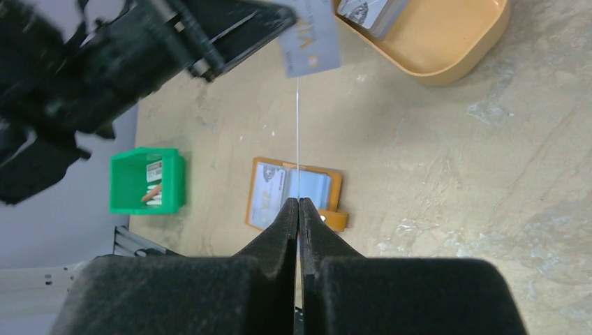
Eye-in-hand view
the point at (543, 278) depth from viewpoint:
9.5 in
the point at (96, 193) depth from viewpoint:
29.2 in
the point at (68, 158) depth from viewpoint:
9.7 in
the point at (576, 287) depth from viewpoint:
9.0 in
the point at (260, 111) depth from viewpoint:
18.1 in
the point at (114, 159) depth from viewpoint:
24.2 in
